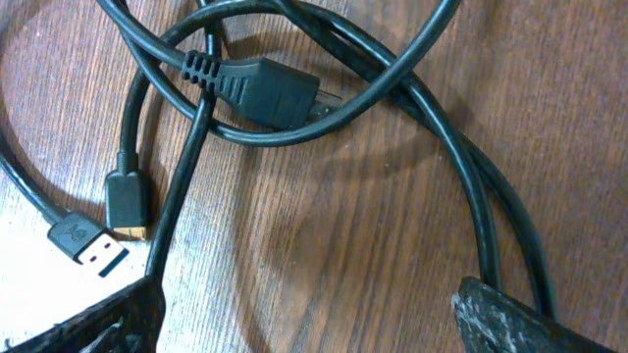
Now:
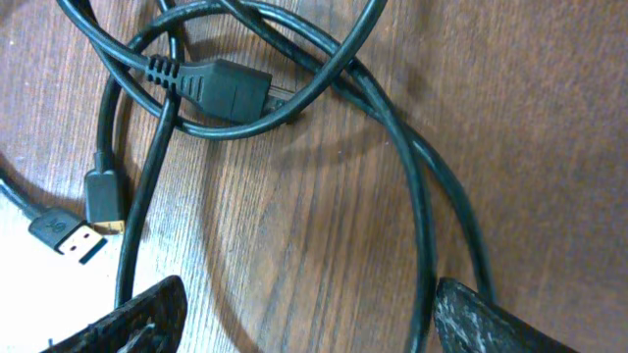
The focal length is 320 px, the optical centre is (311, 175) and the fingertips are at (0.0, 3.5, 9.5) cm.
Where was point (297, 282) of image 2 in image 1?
[333, 304]
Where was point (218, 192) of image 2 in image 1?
[251, 203]
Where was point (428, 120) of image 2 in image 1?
[487, 133]
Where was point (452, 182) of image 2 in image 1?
[515, 204]
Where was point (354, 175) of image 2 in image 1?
[402, 189]
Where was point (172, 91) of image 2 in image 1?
[209, 91]
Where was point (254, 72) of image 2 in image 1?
[303, 75]
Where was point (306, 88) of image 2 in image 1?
[361, 96]
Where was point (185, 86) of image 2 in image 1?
[225, 87]
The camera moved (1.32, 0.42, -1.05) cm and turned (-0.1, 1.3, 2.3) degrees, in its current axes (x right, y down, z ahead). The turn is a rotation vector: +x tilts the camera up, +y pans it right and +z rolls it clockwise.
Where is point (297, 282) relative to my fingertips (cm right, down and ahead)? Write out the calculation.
Same point in image 1: (333, 304)
Lens distortion: small
Without the rotation = (333, 304) rotated by (0.1, -1.3, -2.3) degrees = (331, 302)
Parallax in x = 331 − 297 = 34 px
Pixels from centre = 331 − 311 = 20 px
Depth = (focal length × move right − pixels from centre × move ahead) / parallax = (320 × 1.32 − 20 × (-1.05)) / 34 = (422.4 − (-21)) / 34 = 443.4 / 34 = 13.0 cm
Right of the camera = (x − centre x) × depth / focal length = (297 − 311) × 13.0 / 320 = -0.6 cm
Down from the camera = (y − centre y) × depth / focal length = (282 − 175) × 13.0 / 320 = 4.3 cm
From the fingertips = (right, down, depth) − fingertips = (-0.6, 4.3, 13.0) − (0.0, 3.5, 9.5) = (-0.6, 0.8, 3.5) cm
Is that point where the fingertips would close? no
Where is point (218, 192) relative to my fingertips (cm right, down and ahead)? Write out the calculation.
Same point in image 1: (251, 203)
Lens distortion: small
Without the rotation = (251, 203) rotated by (0.1, -1.3, -2.3) degrees = (245, 205)
Parallax in x = 245 − 218 = 27 px
Pixels from centre = 245 − 311 = -66 px
Depth = (focal length × move right − pixels from centre × move ahead) / parallax = (320 × 1.32 − (-66) × (-1.05)) / 27 = (422.4 − 69.3) / 27 = 353.1 / 27 = 13.1 cm
Right of the camera = (x − centre x) × depth / focal length = (218 − 311) × 13.1 / 320 = -3.8 cm
Down from the camera = (y − centre y) × depth / focal length = (192 − 175) × 13.1 / 320 = 0.7 cm
From the fingertips = (right, down, depth) − fingertips = (-3.8, 0.7, 13.1) − (0.0, 3.5, 9.5) = (-3.8, -2.8, 3.6) cm
Is that point where the fingertips would close? no
